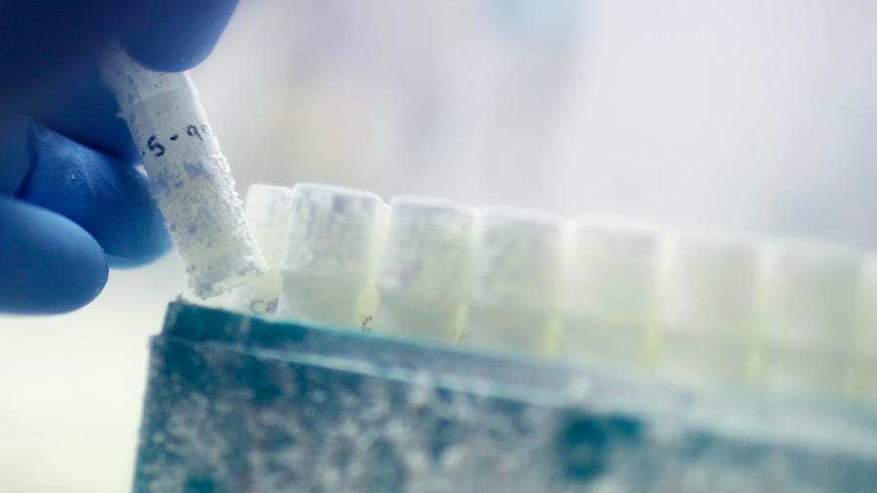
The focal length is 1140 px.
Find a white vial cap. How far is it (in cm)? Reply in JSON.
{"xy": [809, 296], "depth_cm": 13.6}
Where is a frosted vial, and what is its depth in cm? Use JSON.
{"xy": [186, 173], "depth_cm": 16.9}
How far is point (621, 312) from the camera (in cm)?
14.1
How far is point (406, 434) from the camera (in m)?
0.131
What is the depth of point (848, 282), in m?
0.135
